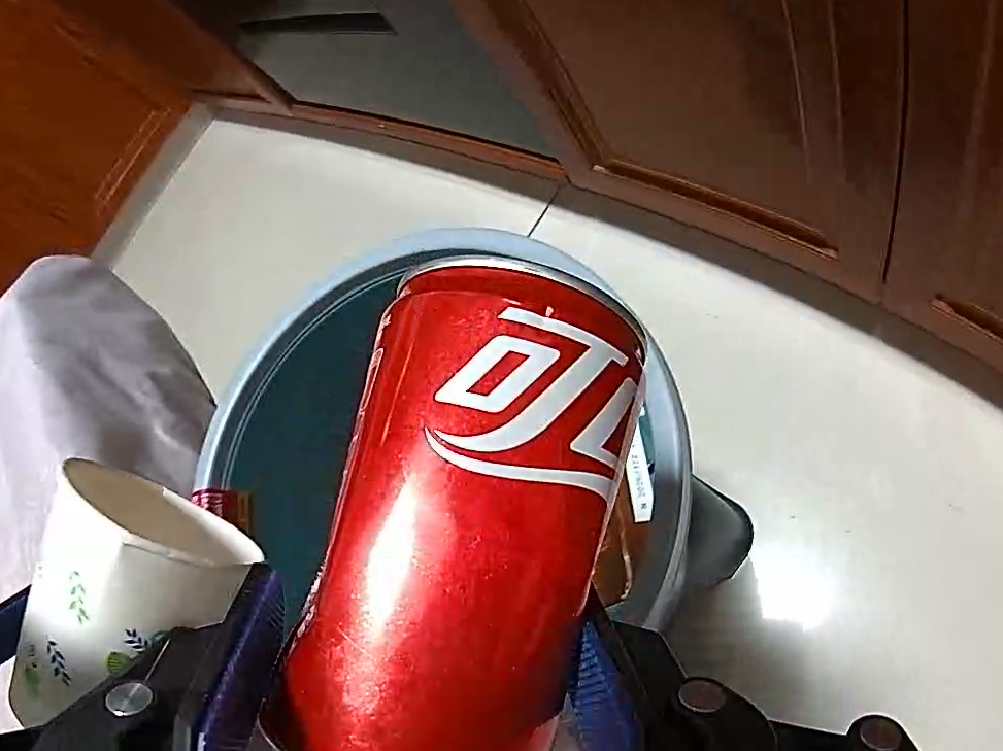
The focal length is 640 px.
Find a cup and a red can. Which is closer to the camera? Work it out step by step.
Cup: pixel (130, 566), depth: about 14.4 cm
Red can: pixel (428, 663), depth: about 9.1 cm
Comparison: 9.1 < 14.4
Answer: red can
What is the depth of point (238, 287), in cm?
112.2
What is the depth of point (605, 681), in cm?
8.8
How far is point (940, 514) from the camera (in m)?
0.444
